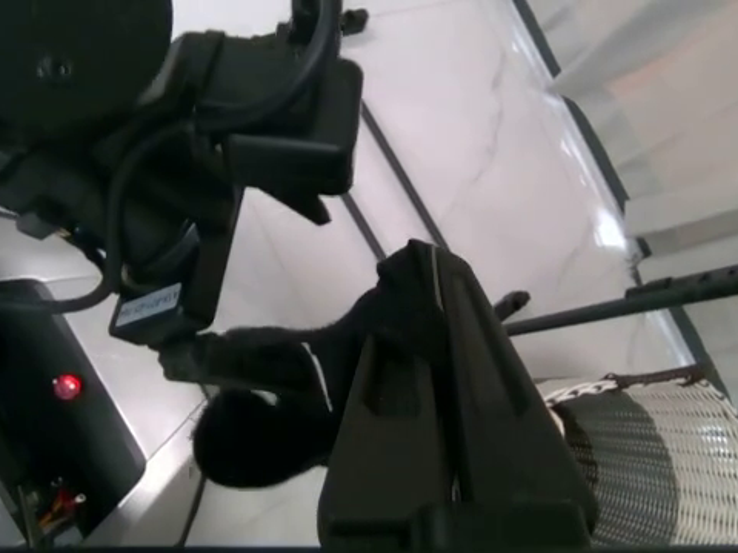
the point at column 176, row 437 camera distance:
0.580 m
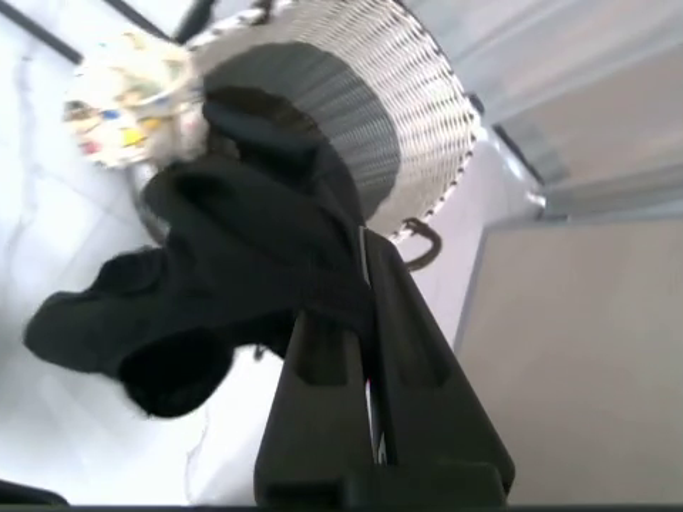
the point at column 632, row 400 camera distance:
0.997 m
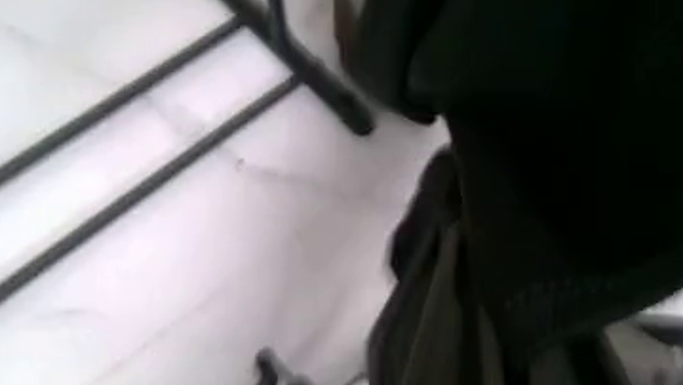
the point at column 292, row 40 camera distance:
1.015 m
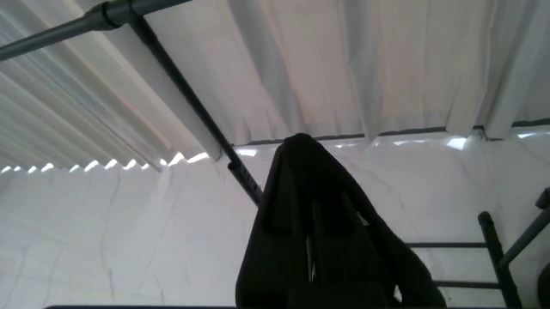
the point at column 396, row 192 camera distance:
1.281 m
